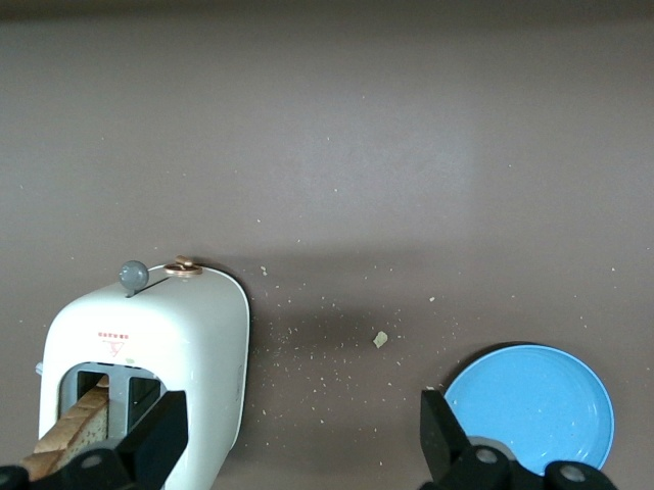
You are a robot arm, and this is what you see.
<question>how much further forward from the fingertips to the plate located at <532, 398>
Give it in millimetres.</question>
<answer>Something like 283 millimetres.</answer>
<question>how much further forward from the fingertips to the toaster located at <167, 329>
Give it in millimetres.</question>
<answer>Something like 137 millimetres.</answer>
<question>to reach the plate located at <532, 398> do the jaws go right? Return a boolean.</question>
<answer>True</answer>
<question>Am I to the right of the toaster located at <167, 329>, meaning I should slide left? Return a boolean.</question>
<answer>True</answer>
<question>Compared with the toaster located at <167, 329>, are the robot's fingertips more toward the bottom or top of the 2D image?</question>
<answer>The robot's fingertips are nearer the bottom of the 2D image than the toaster located at <167, 329>.</answer>
